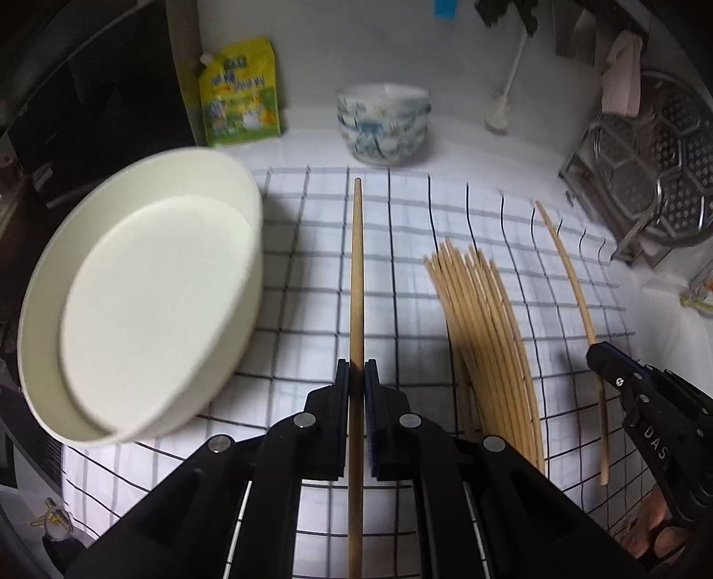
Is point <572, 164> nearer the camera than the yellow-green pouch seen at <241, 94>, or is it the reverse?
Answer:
The yellow-green pouch seen at <241, 94>.
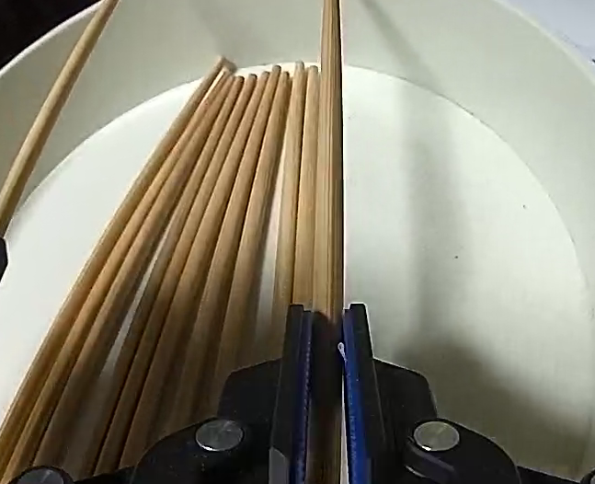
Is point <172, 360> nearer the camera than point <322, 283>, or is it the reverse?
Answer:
Point <322, 283>.
